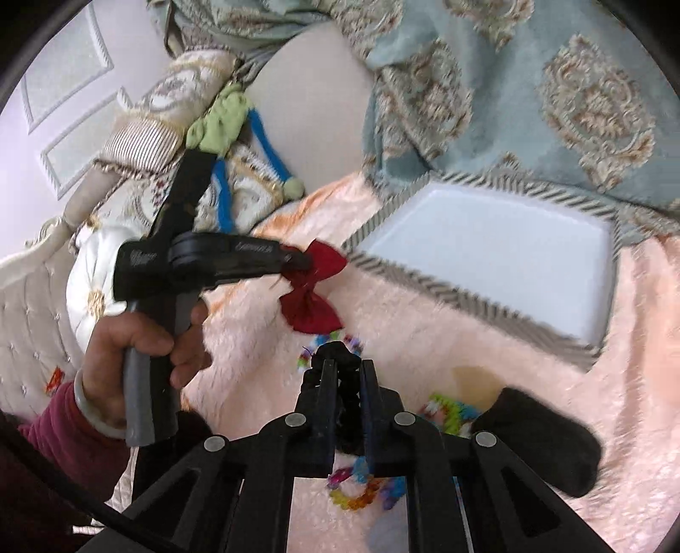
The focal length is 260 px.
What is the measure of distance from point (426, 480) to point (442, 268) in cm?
27.6

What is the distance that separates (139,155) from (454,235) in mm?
898

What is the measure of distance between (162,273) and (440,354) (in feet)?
0.743

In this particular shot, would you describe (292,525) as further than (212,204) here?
No

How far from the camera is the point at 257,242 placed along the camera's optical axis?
16.2 cm

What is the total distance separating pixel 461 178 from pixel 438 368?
0.346m

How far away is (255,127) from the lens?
706 millimetres

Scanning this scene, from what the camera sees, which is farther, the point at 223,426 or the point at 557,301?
the point at 223,426

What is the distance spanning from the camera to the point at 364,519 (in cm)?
14.4

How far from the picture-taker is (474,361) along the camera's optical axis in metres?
0.206

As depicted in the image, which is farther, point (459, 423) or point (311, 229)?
point (311, 229)

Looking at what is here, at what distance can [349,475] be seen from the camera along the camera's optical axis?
0.172m

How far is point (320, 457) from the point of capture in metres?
0.063

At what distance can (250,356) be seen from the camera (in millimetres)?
304

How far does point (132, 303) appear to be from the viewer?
12.8 cm

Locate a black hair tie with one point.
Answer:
(336, 355)

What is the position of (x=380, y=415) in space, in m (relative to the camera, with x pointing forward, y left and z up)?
(0.078, -0.012, -0.036)

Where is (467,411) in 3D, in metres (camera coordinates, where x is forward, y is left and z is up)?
(0.171, -0.095, -0.083)
